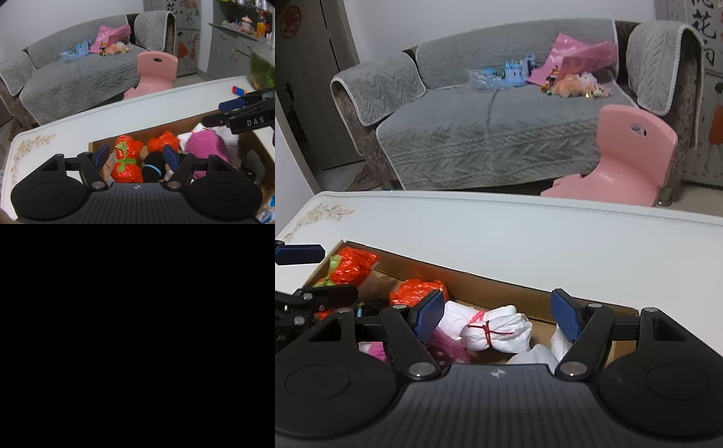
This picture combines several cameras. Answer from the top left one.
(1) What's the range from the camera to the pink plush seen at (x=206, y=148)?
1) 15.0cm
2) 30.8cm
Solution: 1) 15.0cm
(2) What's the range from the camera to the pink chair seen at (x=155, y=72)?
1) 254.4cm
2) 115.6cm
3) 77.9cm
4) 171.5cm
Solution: 3) 77.9cm
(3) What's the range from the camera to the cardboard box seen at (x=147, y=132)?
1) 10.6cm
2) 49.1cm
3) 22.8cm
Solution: 3) 22.8cm
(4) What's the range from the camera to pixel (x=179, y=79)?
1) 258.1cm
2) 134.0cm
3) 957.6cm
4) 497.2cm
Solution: 2) 134.0cm
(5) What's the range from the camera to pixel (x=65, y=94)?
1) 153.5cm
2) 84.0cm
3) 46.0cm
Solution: 2) 84.0cm
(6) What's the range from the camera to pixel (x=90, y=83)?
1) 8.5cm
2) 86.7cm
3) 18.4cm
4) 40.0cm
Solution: 2) 86.7cm
